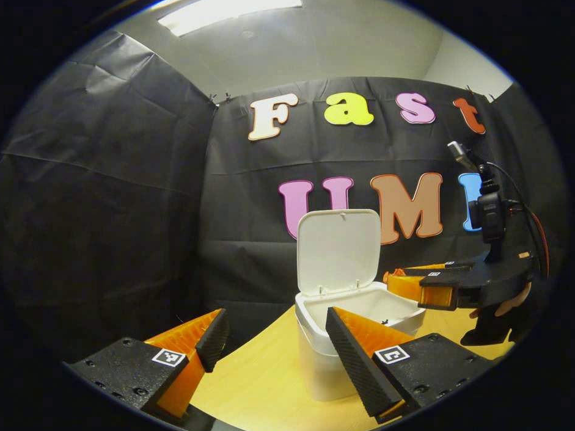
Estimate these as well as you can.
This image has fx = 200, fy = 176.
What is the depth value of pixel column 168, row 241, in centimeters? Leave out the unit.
64.9

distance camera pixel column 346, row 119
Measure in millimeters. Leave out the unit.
766

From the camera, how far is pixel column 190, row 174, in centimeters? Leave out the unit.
79.3

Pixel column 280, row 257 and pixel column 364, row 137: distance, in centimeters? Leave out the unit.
70.4

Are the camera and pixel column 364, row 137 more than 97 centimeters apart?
no

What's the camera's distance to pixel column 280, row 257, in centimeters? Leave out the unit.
82.0

